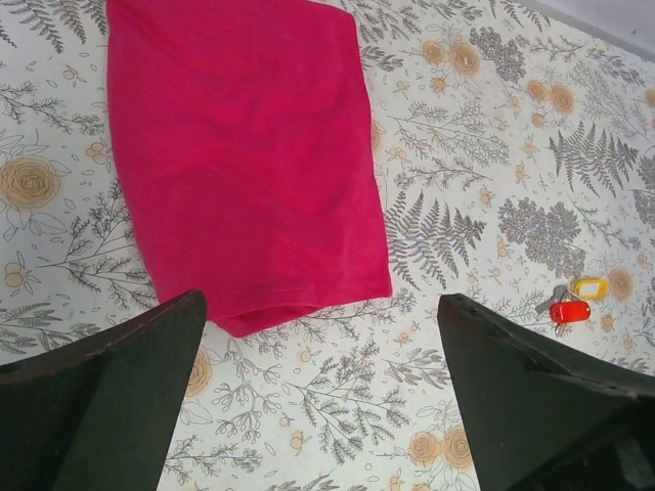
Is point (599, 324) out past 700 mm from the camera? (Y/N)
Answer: N
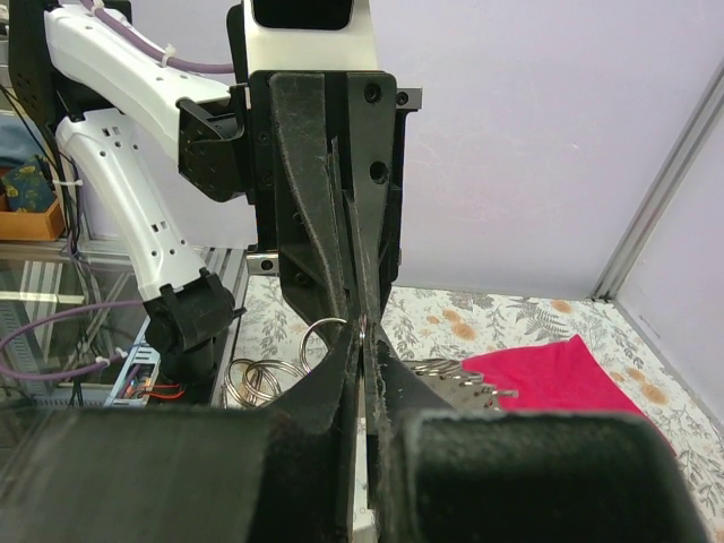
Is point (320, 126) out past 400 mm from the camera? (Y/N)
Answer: N
